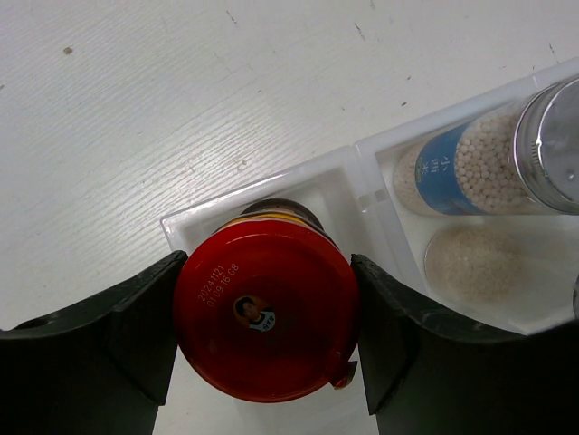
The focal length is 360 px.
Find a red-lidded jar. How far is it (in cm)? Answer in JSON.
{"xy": [266, 304], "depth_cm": 11.2}
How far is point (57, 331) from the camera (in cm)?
6.5
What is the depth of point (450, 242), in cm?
27.2
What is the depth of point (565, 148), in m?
0.141
